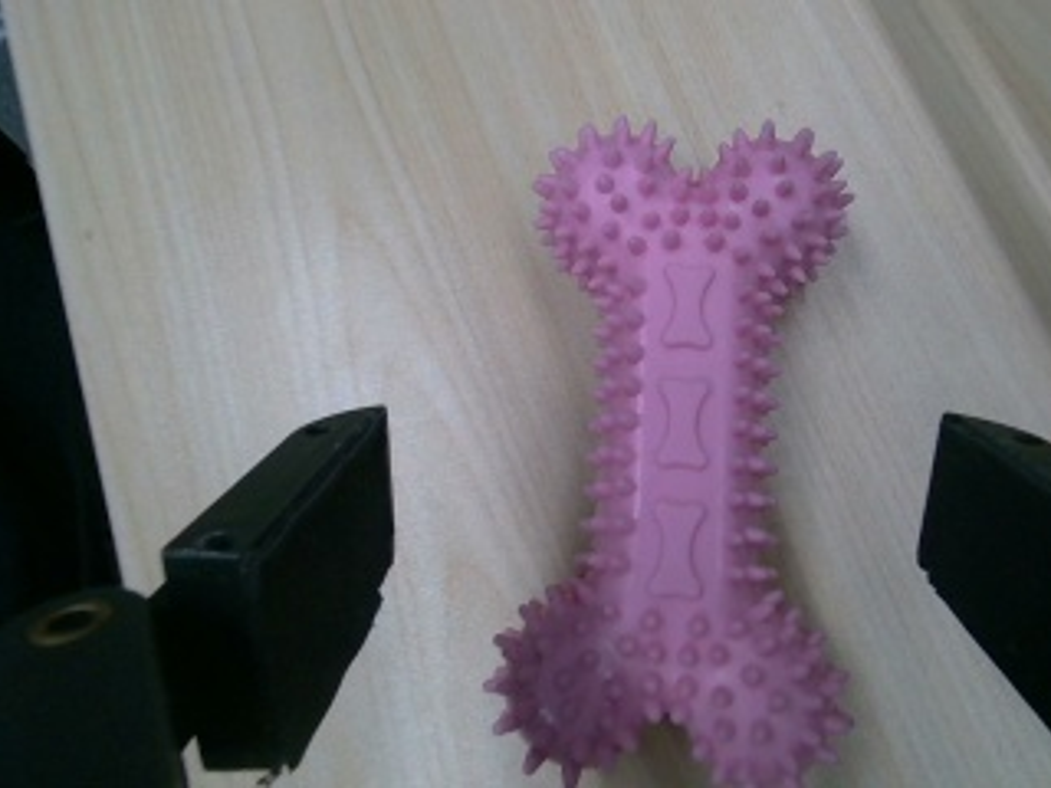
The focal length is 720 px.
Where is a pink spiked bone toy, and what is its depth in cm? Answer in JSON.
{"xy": [668, 635], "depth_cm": 11.3}
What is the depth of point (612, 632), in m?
0.114
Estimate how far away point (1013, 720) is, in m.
0.131
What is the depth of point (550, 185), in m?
0.138
